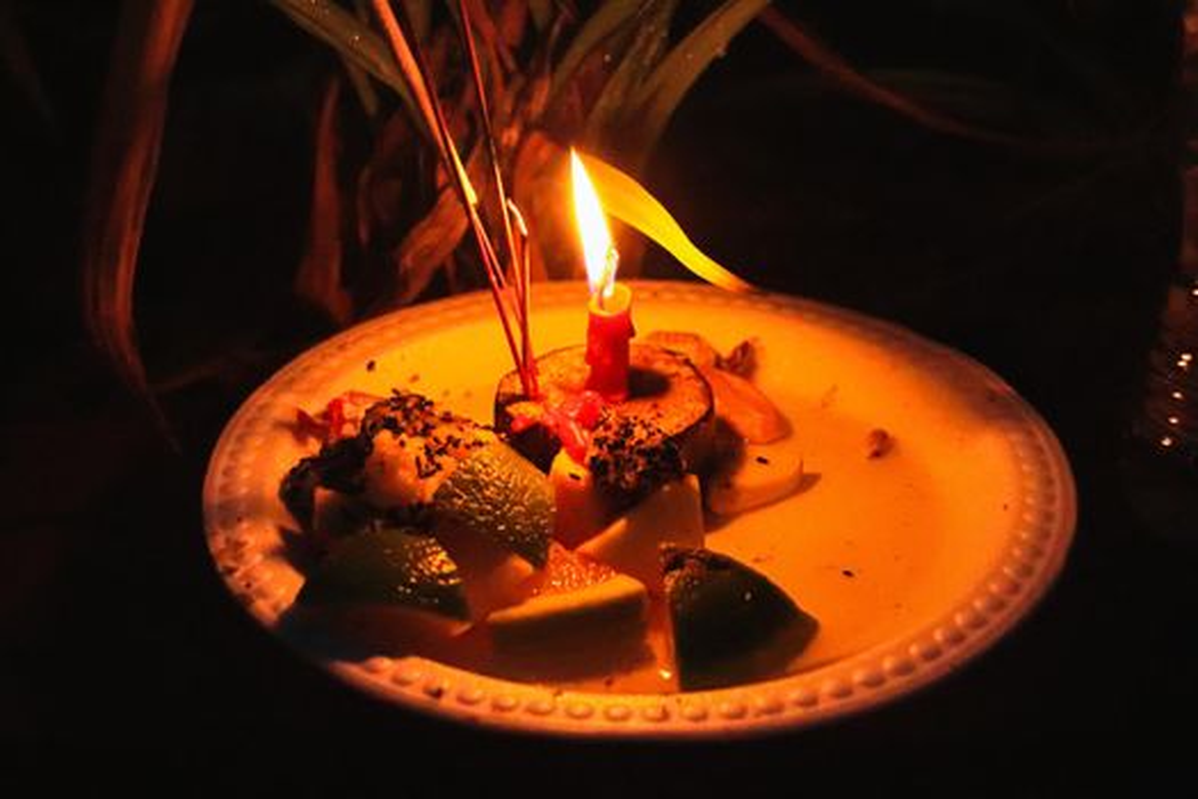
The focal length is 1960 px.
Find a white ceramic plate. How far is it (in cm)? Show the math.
Location: (820, 544)
Opposite edges: (204, 489), (1073, 523)
Size in pixels = sqrt((1073 - 204)^2 + (523 - 489)^2) = 870 px
Real size ≈ 24.6 cm
Distance from the camera = focal length * real size / size in pixels = 1960 * 24.6 / 870 = 55.4 cm
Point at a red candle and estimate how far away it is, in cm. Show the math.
Location: (603, 293)
Opposite edges: (573, 151), (617, 400)
Size in pixels = sqrt((617 - 573)^2 + (400 - 151)^2) = 253 px
Real size ≈ 7.2 cm
Distance from the camera = focal length * real size / size in pixels = 1960 * 7.2 / 253 = 55.8 cm
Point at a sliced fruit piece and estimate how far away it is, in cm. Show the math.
Location: (646, 400)
Opposite edges: (496, 400), (710, 400)
Size in pixels = 710 - 496 = 214 px
Real size ≈ 6.4 cm
Distance from the camera = focal length * real size / size in pixels = 1960 * 6.4 / 214 = 58.6 cm
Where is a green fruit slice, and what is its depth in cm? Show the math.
Location: (389, 574)
Opposite edges: (313, 571), (459, 578)
Size in pixels = sqrt((459 - 313)^2 + (578 - 571)^2) = 146 px
Real size ≈ 3.6 cm
Distance from the camera = focal length * real size / size in pixels = 1960 * 3.6 / 146 = 48.3 cm
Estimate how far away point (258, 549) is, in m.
0.518
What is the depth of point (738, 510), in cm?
56.3
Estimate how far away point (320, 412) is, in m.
0.591
